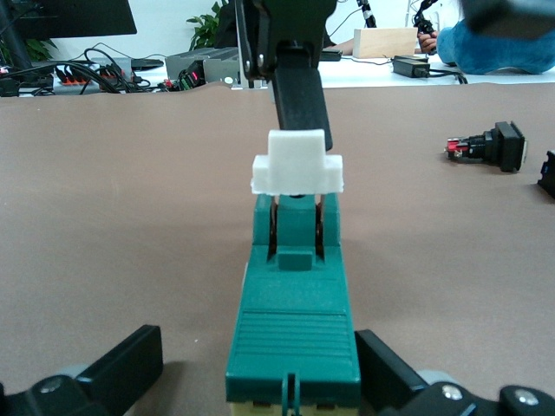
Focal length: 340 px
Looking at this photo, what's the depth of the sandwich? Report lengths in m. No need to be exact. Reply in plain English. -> I can't answer that: there isn't a sandwich in the photo.
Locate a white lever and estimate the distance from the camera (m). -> (297, 163), 0.14 m
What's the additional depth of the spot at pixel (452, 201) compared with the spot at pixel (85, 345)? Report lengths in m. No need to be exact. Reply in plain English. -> With the spot at pixel (85, 345) set to zero depth, the spot at pixel (452, 201) sits at 0.11 m.
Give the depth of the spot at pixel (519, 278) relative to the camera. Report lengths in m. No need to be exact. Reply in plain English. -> The range from the camera to the spot at pixel (519, 278) is 0.18 m.
